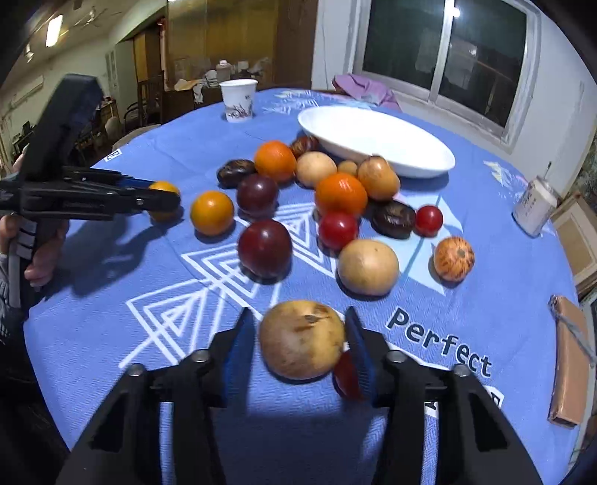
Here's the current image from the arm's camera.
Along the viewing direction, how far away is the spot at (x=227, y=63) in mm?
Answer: Approximately 964 mm.
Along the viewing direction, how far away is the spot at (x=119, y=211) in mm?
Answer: Approximately 123 mm.
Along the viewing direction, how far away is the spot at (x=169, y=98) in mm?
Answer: Approximately 1228 mm.
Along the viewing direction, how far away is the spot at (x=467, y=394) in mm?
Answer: Approximately 50 mm.
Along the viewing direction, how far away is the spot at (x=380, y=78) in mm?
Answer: Approximately 1126 mm.
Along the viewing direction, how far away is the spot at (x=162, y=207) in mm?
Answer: Approximately 167 mm.
